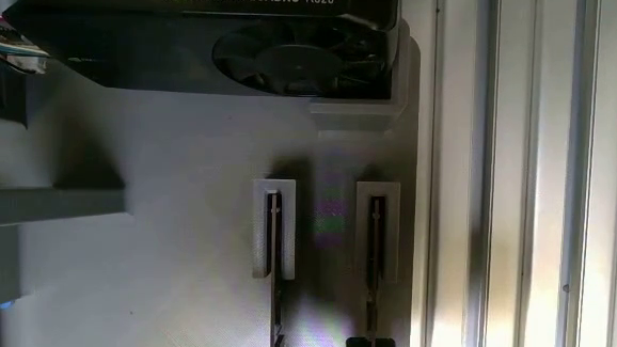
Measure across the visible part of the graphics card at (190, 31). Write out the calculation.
Physical size ≈ 9.1 cm
Opposite edges: (14, 27), (396, 37)
Size in the image = sqrt((396 - 14)^2 + (37 - 27)^2) = 382 px
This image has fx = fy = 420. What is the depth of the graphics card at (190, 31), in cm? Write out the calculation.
Depth = focal length * physical size / size in the image = 420 * 9.1 / 382 = 10.0 cm
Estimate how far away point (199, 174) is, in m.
0.167
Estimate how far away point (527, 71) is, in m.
0.166
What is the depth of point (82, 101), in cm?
16.5
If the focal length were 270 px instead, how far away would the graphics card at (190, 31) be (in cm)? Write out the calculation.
Depth = focal length * physical size / size in the image = 270 * 9.1 / 382 = 6.4 cm
